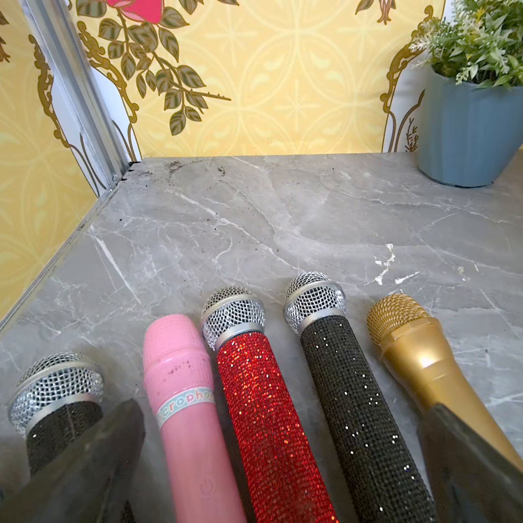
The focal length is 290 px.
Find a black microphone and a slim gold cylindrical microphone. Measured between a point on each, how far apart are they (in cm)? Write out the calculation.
Black microphone: at (388, 491), depth: about 14.4 cm
Slim gold cylindrical microphone: at (409, 338), depth: about 19.7 cm
Offset in the image plane: about 6.6 cm
Depth offset = 19.7 - 14.4 = 5.3 cm
Straight-line distance = sqrt(offset in the image plane^2 + depth offset^2) = sqrt(6.6^2 + 5.3^2) = 8.5 cm
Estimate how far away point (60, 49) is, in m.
0.40
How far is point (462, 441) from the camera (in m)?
0.08
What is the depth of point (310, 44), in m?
0.41
